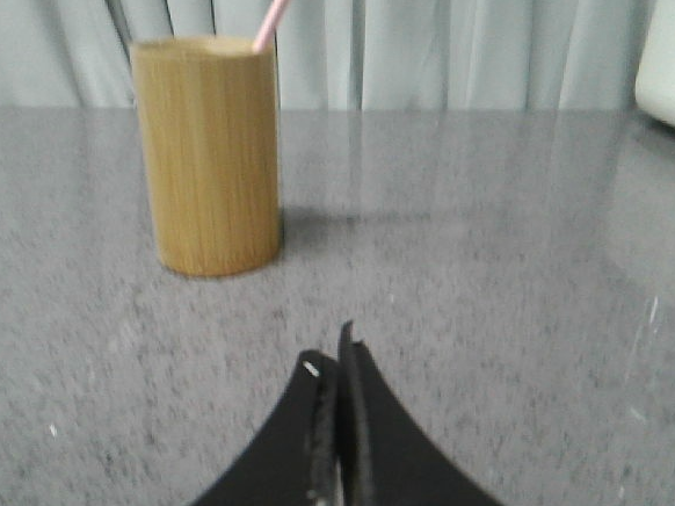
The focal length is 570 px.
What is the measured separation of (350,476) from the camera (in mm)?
82

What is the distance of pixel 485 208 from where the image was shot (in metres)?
0.454

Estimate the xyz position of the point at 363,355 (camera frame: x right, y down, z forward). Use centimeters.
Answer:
(0.5, 1.9, 10.9)

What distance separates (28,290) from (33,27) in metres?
0.514

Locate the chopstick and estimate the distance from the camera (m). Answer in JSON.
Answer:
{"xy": [277, 9], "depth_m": 0.321}

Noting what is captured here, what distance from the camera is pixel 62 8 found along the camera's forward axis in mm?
699

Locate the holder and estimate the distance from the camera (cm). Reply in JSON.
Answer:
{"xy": [207, 156], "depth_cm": 31.5}

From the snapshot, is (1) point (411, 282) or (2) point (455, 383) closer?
(2) point (455, 383)

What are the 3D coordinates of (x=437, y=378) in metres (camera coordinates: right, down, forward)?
(0.046, 0.058, 0.269)

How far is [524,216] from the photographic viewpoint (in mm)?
438

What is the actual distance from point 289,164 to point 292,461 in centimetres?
49.3

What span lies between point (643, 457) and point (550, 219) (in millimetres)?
233

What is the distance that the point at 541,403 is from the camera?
25.6cm

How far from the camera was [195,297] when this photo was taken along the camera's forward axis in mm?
331

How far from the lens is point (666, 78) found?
598 mm

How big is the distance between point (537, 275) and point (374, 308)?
10.9cm

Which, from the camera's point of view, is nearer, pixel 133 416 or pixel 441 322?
pixel 133 416

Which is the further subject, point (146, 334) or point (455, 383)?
point (146, 334)

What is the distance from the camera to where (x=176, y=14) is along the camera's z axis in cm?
69.7
